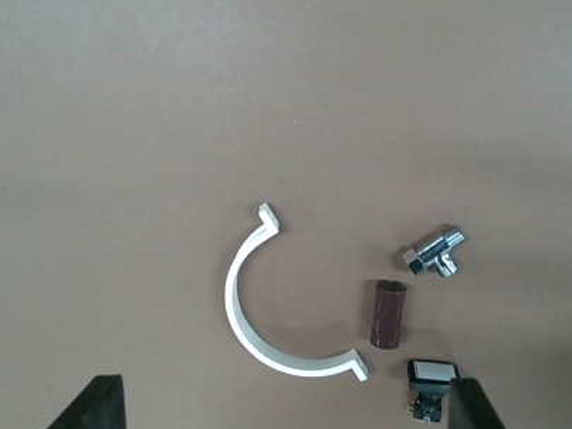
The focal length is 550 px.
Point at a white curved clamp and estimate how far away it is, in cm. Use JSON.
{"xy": [295, 365], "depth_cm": 54.8}
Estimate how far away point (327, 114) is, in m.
0.510
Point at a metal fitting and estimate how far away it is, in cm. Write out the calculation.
Location: (435, 254)
Edge pixels: (430, 240), (449, 275)
Span in pixels = sqrt((449 - 430)^2 + (275 - 240)^2) = 40 px
Real span: about 3.8 cm
Distance = focal length * real span / span in pixels = 550 * 3.8 / 40 = 52.2 cm
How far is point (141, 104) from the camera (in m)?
0.515
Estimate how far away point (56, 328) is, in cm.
57.0
